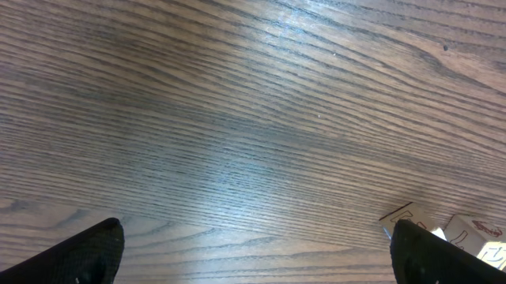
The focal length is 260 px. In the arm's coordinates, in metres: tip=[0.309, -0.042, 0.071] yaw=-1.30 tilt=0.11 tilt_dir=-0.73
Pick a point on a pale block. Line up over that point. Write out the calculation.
Pale block: at (471, 233)
Going straight down, the gripper lands at: (241, 146)
Gap right in the picture ≈ 0.175 m
Gap up in the picture ≈ -0.071 m
Picture right, in the arm's axes = (cos(yaw), sin(yaw)) = (cos(-1.30), sin(-1.30)) = (0.267, -0.964)
Picture up, in the arm's axes = (-sin(yaw), cos(yaw)) = (0.964, 0.267)
Move = gap right × picture right + gap up × picture up = 0.175 × (0.267, -0.964) + (-0.071) × (0.964, 0.267) = (-0.022, -0.188) m
New position = tip + move = (0.309, -0.042) + (-0.022, -0.188) = (0.287, -0.230) m
Distance to move = √((-0.022)² + (-0.188)²) = 0.189 m
Already lined up (within 0.02 m)? 0.189 ≥ 0.02, so no
